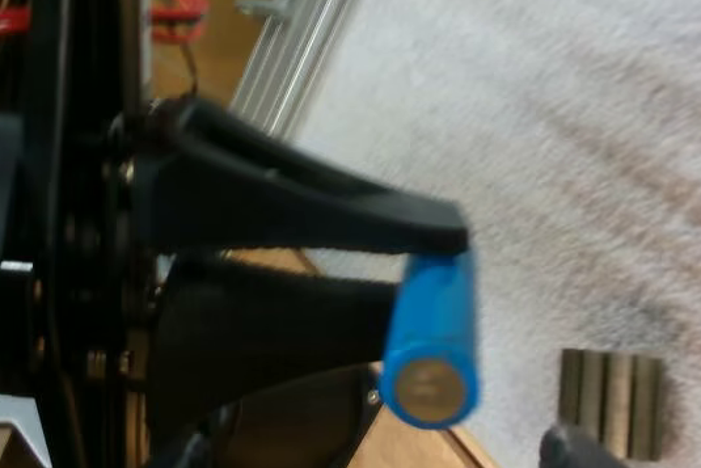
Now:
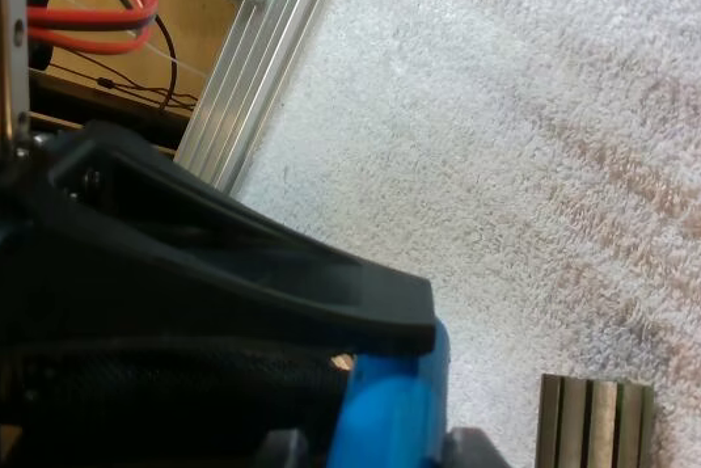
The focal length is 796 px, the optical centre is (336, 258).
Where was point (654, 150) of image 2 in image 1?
[659, 146]
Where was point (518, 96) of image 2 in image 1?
[531, 101]
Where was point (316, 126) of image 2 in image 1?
[340, 135]
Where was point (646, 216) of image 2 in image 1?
[654, 206]
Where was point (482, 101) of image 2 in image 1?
[498, 106]
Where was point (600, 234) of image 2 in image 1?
[613, 223]
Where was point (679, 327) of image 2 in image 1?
[688, 305]
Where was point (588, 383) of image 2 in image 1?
[605, 356]
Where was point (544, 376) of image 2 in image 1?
[563, 351]
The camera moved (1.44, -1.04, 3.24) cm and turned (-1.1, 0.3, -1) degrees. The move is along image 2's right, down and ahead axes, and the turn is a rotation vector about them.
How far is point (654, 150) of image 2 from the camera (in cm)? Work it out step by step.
Match in image 1: (659, 146)
Lens distortion: small
Without the rotation = (659, 146) rotated by (1.1, -0.3, 1) degrees = (657, 136)
Parallax in y = 136 - 150 = -14 px
Pixels from centre = 136 - 258 = -122 px
Depth = (focal length * move down - pixels from centre * move ahead) / parallax = (796 * (-1.04) - (-122) * 3.24) / (-14) = (-827.84 - (-395.28)) / (-14) = -432.56 / (-14) = 30.9 cm
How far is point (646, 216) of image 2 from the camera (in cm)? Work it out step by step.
Match in image 1: (654, 206)
Lens distortion: small
Without the rotation = (654, 206) rotated by (1.1, -0.3, 1) degrees = (651, 196)
Parallax in y = 196 - 216 = -20 px
Pixels from centre = 196 - 258 = -62 px
Depth = (focal length * move down - pixels from centre * move ahead) / parallax = (796 * (-1.04) - (-62) * 3.24) / (-20) = (-827.84 - (-200.88)) / (-20) = -626.96 / (-20) = 31.3 cm
